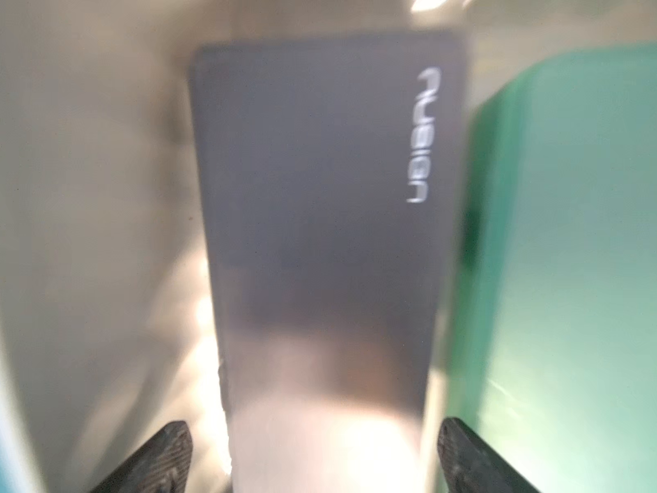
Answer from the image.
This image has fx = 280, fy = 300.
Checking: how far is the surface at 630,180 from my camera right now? Roughly 8.8 centimeters.
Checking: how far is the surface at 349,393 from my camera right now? Roughly 9.2 centimeters.
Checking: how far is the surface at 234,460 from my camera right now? Roughly 10.1 centimeters.
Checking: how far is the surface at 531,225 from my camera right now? Roughly 9.4 centimeters.
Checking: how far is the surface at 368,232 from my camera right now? Roughly 8.2 centimeters.
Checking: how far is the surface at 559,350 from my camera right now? Roughly 10.3 centimeters.
